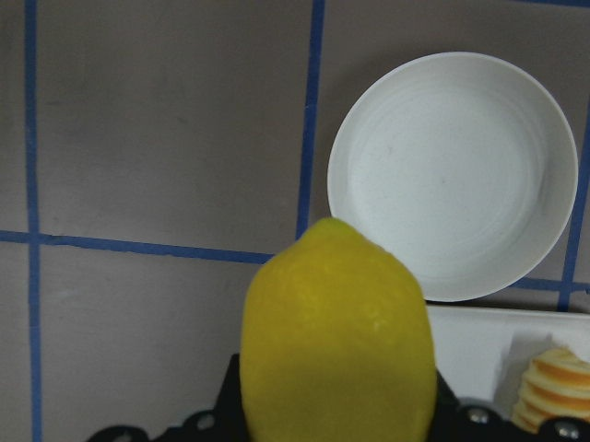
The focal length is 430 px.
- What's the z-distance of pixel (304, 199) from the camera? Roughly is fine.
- 41 centimetres
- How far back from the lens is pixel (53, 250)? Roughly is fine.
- 42 centimetres
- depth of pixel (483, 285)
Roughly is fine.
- 39 centimetres
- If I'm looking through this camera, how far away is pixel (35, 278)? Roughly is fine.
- 42 centimetres
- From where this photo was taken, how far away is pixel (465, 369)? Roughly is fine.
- 43 centimetres
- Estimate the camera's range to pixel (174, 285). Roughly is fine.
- 42 centimetres
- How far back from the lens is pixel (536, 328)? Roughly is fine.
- 42 centimetres
